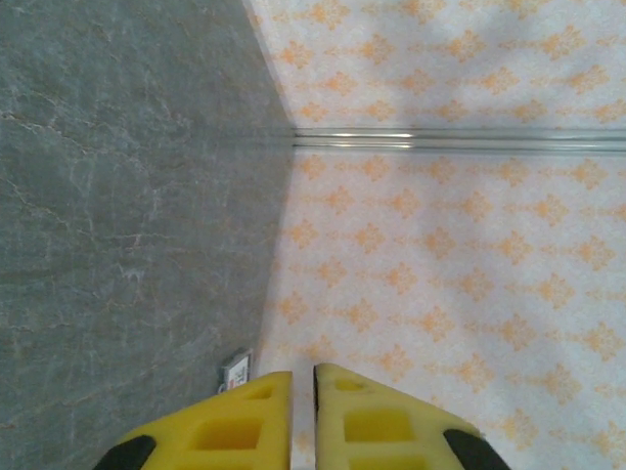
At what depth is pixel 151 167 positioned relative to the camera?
34.4 centimetres

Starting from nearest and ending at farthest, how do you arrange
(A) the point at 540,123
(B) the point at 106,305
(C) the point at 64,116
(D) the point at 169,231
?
(C) the point at 64,116, (B) the point at 106,305, (D) the point at 169,231, (A) the point at 540,123

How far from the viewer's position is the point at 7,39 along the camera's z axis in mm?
213

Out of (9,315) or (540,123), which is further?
(540,123)

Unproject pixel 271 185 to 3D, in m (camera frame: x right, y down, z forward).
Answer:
(-0.069, -0.081, 0.665)

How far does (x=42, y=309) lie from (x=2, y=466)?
3.51 inches

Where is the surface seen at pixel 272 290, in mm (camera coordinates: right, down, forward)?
(-74, 101, 732)

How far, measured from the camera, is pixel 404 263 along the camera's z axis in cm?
71.4

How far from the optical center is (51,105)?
242 mm

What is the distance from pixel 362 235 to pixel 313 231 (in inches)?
3.66

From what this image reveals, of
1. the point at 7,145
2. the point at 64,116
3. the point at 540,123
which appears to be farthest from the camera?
the point at 540,123

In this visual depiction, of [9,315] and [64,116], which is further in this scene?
[64,116]

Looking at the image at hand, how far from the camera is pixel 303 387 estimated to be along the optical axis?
67.0 cm

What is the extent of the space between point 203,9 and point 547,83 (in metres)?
0.516

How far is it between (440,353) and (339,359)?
165 mm

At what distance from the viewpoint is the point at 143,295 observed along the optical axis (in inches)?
13.55

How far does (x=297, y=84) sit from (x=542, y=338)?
576 mm

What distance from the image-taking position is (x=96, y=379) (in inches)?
11.60

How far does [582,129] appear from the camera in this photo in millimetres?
700

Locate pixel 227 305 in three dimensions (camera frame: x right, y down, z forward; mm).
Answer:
(-111, 92, 520)

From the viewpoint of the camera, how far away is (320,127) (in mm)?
799

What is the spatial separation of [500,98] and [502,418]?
503 millimetres

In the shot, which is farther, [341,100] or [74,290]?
[341,100]
